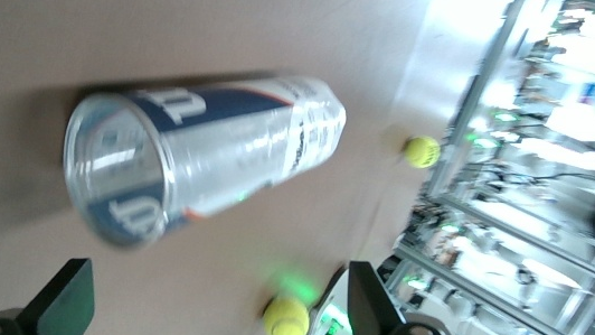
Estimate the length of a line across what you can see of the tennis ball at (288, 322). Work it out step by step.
Real span ≈ 6.3 cm
Opposite edges: (264, 322), (309, 322)
Span in pixels = 309 − 264 = 45 px
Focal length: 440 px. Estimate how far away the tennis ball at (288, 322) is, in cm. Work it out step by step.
Distance = focal length × real span ÷ span in pixels = 440 × 6.3 ÷ 45 = 61.6 cm
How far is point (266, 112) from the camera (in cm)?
26.2
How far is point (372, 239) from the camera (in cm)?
114.9
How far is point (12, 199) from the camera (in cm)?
21.0
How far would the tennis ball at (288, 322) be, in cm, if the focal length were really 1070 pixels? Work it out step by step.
Distance = focal length × real span ÷ span in pixels = 1070 × 6.3 ÷ 45 = 149.8 cm
